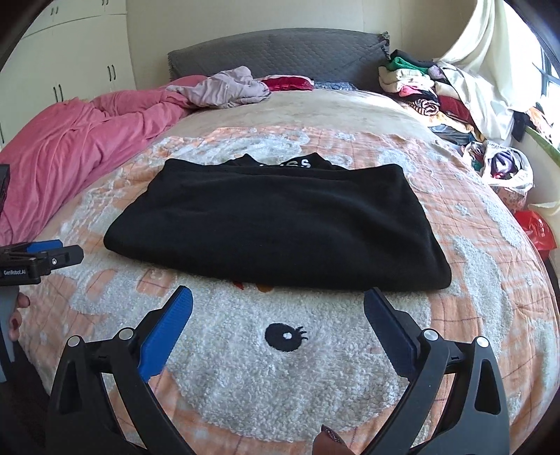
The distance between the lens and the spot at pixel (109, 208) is 33.4 cm.
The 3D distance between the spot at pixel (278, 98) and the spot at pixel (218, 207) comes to 107.0 cm.
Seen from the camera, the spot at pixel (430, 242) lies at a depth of 19.2 cm.
